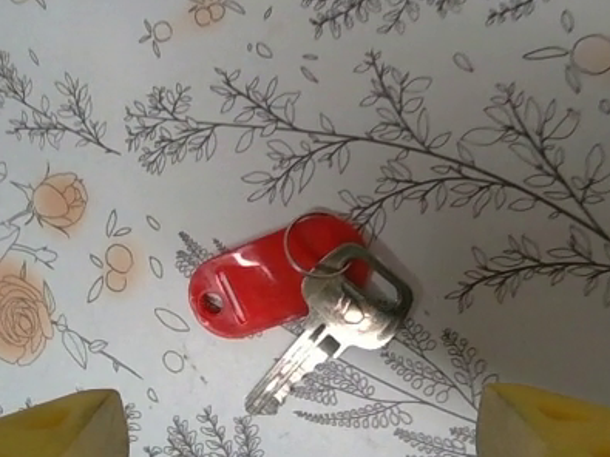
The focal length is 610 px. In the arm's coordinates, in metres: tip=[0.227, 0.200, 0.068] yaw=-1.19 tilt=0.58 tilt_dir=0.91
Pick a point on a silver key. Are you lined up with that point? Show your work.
Silver key: at (346, 317)
Spot straight below the gripper: (372, 344)
Offset right in the picture ≈ -0.006 m
Offset up in the picture ≈ 0.007 m
Picture right, in the arm's axes = (cos(yaw), sin(yaw)) = (cos(-1.19), sin(-1.19)) = (0.372, -0.928)
Picture up, in the arm's axes = (-sin(yaw), cos(yaw)) = (0.928, 0.372)
Move = offset right · picture right + offset up · picture up = -0.006 · (0.372, -0.928) + 0.007 · (0.928, 0.372) = (0.004, 0.008) m
Target = tip + move = (0.227, 0.200) + (0.004, 0.008) = (0.231, 0.208) m
Length of the move = √(0.004² + 0.008²) = 0.009 m
Lined up (within 0.02 m)? 0.009 < 0.02, so yes
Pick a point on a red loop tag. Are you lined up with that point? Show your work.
Red loop tag: at (244, 292)
Spot straight below the gripper: (372, 344)
Offset right in the picture ≈ -0.032 m
Offset up in the picture ≈ 0.013 m
Picture right, in the arm's axes = (cos(yaw), sin(yaw)) = (cos(-1.19), sin(-1.19)) = (0.372, -0.928)
Picture up, in the arm's axes = (-sin(yaw), cos(yaw)) = (0.928, 0.372)
Move = offset right · picture right + offset up · picture up = -0.032 · (0.372, -0.928) + 0.013 · (0.928, 0.372) = (0.000, 0.035) m
Target = tip + move = (0.227, 0.200) + (0.000, 0.035) = (0.227, 0.235) m
Length of the move = √(0.000² + 0.035²) = 0.035 m
Lined up (within 0.02 m)? 0.035 ≥ 0.02, so no
